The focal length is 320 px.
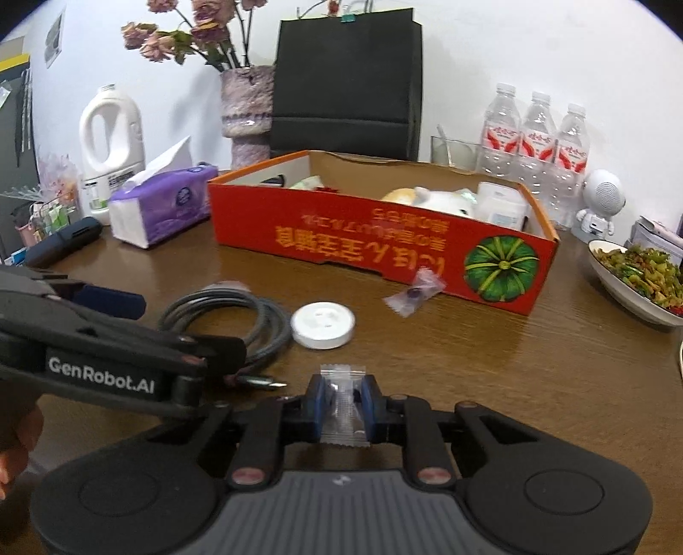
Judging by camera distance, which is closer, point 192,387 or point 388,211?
point 192,387

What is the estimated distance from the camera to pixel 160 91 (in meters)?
0.68

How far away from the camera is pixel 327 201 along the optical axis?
25.0 centimetres

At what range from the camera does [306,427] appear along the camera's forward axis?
9.0 cm

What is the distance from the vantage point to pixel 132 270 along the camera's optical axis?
0.29 meters

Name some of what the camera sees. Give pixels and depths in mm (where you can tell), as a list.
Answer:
- small clear wrapped sweet [345, 409]
- brown table [491, 366]: 192 mm

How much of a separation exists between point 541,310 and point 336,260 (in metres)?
0.19

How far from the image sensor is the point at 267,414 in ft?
0.27

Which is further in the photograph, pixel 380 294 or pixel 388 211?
pixel 380 294

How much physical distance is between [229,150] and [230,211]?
0.54 meters

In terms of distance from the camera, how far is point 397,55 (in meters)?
0.36

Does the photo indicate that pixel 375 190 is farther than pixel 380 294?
Yes

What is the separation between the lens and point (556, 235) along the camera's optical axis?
203 millimetres

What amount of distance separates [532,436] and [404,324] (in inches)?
6.35

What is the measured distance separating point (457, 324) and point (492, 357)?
39 mm

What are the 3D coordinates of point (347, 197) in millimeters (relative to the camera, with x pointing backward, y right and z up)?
(-241, 4, 88)

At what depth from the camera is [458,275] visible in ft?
0.80

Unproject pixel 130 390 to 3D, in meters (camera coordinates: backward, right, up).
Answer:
(-0.077, -0.063, -0.025)
